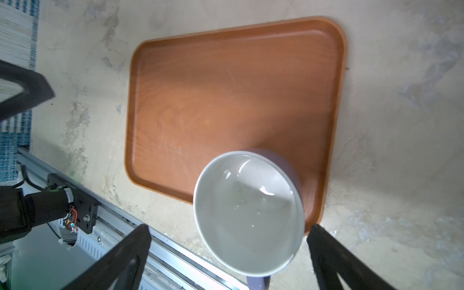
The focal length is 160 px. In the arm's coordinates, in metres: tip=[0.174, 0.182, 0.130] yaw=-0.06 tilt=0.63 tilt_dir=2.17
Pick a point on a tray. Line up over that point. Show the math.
Tray: pixel (242, 88)
Where the gripper would land: (264, 189)
Gap right in the image ≈ -0.028 m
Gap up in the image ≈ 0.119 m
Image right, in the arm's axes = (cos(yaw), sin(yaw)) = (cos(-0.06), sin(-0.06)) = (0.998, -0.060)
Image up, in the arm's axes = (-sin(yaw), cos(yaw)) = (0.060, 0.998)
Move = gap right * image right + gap up * image up = -0.028 * (0.998, -0.060) + 0.119 * (0.060, 0.998) = (-0.021, 0.120) m
Goal = tip + move = (0.174, 0.182) + (-0.021, 0.120) = (0.153, 0.302) m
Length of the move = sqrt((-0.021)^2 + 0.120^2) = 0.122 m
Lined up before the move (within 0.02 m)? 0.122 >= 0.02, so no
